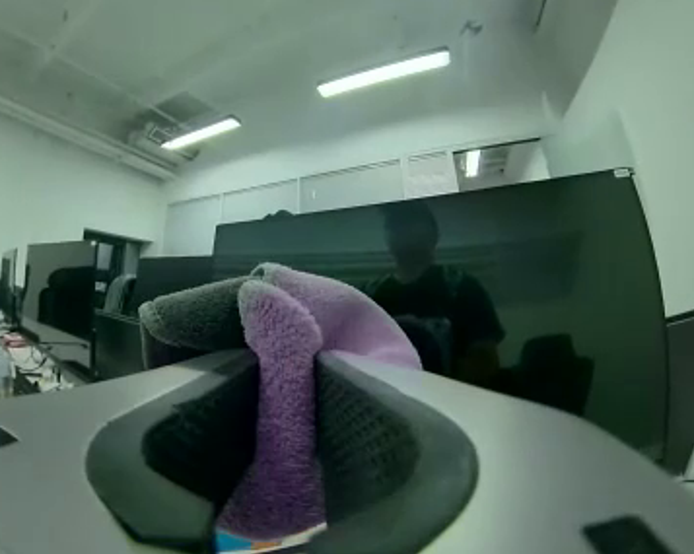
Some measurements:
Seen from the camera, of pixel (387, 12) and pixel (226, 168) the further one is pixel (226, 168).
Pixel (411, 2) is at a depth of 2.18 meters.
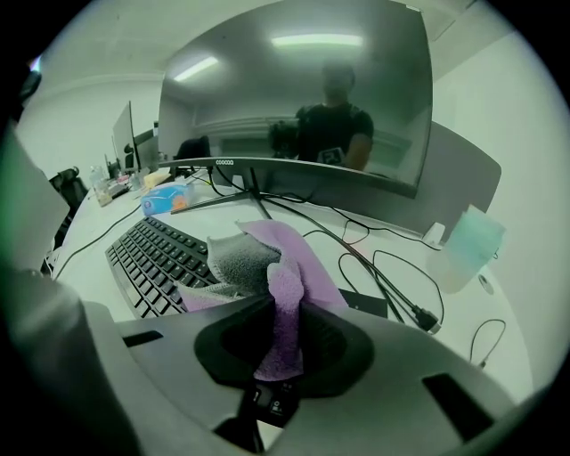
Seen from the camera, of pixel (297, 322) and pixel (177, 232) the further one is pixel (177, 232).
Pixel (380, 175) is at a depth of 0.16 meters.
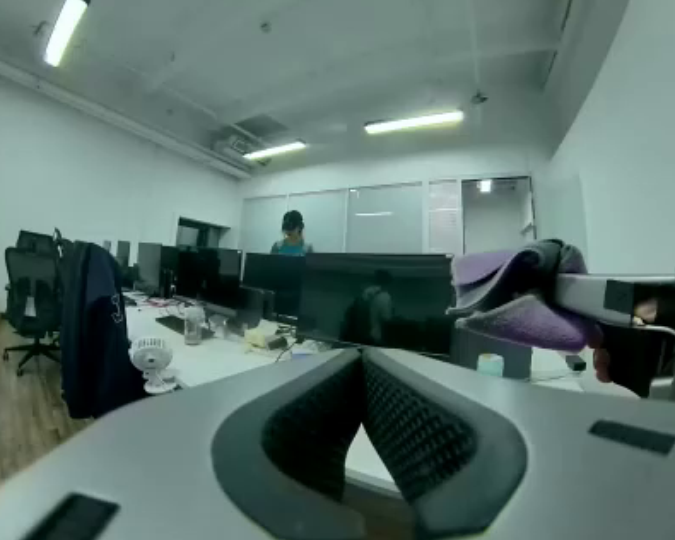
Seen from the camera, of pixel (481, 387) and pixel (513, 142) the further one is pixel (513, 142).
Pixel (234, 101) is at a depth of 3.59 meters.
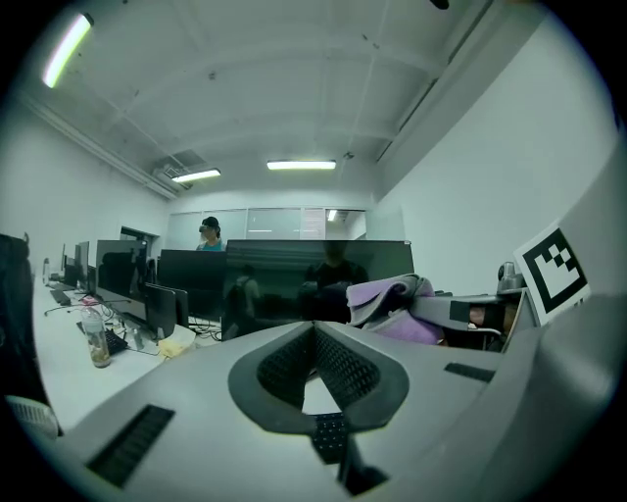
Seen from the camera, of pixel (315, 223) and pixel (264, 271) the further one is pixel (315, 223).
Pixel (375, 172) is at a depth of 3.52 meters.
